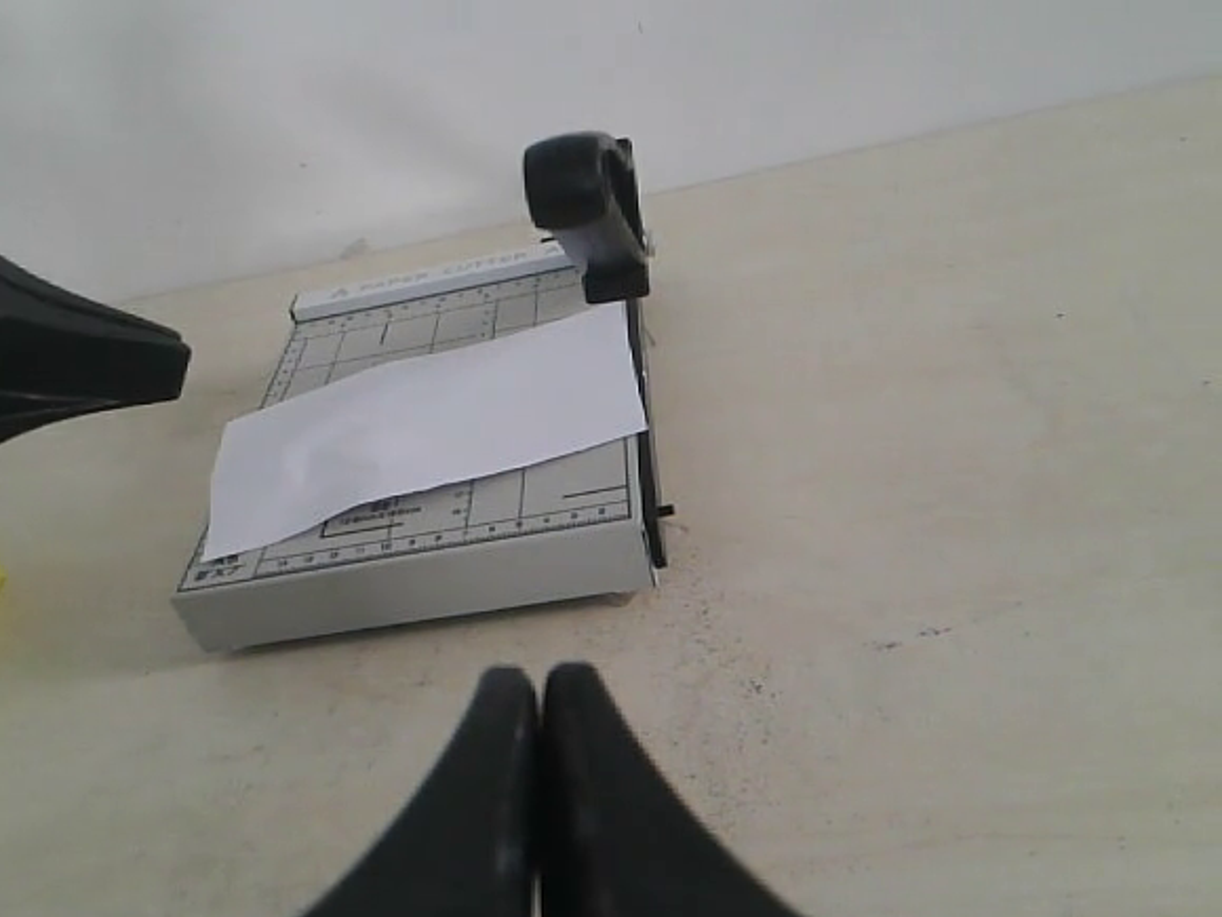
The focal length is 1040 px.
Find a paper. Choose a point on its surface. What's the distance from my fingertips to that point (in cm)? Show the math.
Where the fingertips would meet: at (539, 739), depth: about 12.0 cm
Paper: at (536, 395), depth: about 43.3 cm
Ahead = object depth - fingertip depth = 43.3 - 12.0 = 31.3 cm
Right of the fingertips: about -0.3 cm
Down from the fingertips: about -6.0 cm
Straight-line distance = sqrt(ahead^2 + right^2 + down^2) = sqrt(31.3^2 + (-0.3)^2 + (-6.0)^2) = 31.9 cm
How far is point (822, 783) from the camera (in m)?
0.302
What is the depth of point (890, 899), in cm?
27.1
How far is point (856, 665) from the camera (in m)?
0.332
